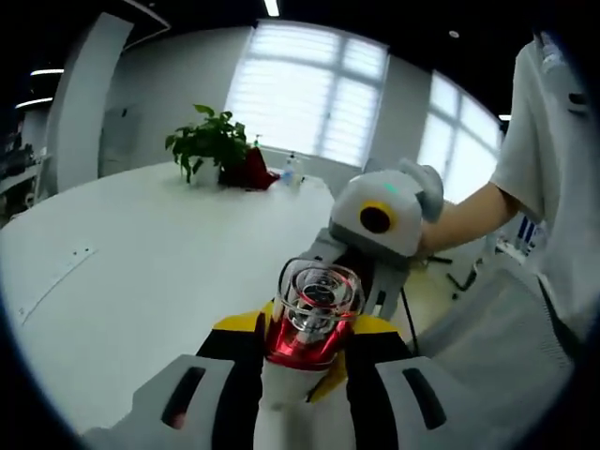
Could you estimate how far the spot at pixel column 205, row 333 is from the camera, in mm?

Approximately 199 millimeters.

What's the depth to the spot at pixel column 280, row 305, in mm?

Approximately 87 millimeters.

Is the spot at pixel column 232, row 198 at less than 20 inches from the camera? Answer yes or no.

No.

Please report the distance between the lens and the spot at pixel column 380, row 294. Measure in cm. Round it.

Approximately 15 centimeters.

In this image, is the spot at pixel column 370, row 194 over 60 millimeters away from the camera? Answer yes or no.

Yes.

